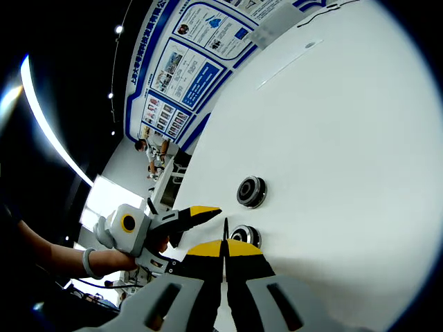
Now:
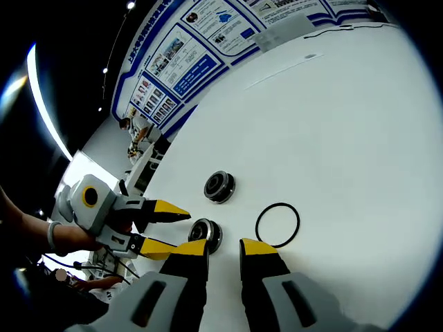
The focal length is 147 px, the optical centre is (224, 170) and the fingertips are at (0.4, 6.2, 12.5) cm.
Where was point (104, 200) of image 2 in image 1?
[141, 224]
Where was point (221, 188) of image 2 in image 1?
[254, 193]
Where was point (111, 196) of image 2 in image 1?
[147, 219]
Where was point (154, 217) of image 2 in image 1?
[191, 222]
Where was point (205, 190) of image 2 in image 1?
[238, 197]
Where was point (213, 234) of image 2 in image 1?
[253, 239]
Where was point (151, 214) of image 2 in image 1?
[188, 220]
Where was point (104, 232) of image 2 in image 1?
[144, 254]
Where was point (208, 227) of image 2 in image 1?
[247, 233]
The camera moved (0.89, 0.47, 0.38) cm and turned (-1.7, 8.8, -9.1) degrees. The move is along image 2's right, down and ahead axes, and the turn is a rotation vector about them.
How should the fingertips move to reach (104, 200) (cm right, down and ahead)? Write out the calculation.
Same point in image 1: (141, 224)
Lens distortion: too large to triangulate
Depth: about 15.1 cm
Right of the camera: about -16.6 cm
Down from the camera: about 4.2 cm
From the fingertips = (right, down, depth) - fingertips = (-16.6, 4.2, 15.1) - (0.4, 6.2, 12.5) = (-17.0, -2.0, 2.6) cm
Would closing now pinch that exact spot? no
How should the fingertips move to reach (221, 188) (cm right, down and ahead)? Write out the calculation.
Same point in image 1: (254, 193)
Lens distortion: small
Corrected for the turn = (254, 193) rotated by (1.7, -8.8, 9.1) degrees = (227, 191)
Shift in x = 227 - 221 = 6 px, too small to triangulate
Depth: about 17.7 cm
Right of the camera = (x - centre x) * depth / focal length = (221 - 224) * 17.7 / 147 = -0.4 cm
Down from the camera = (y - centre y) * depth / focal length = (188 - 170) * 17.7 / 147 = 2.2 cm
From the fingertips = (right, down, depth) - fingertips = (-0.4, 2.2, 17.7) - (0.4, 6.2, 12.5) = (-0.8, -4.0, 5.2) cm
Would closing now pinch that exact spot? no
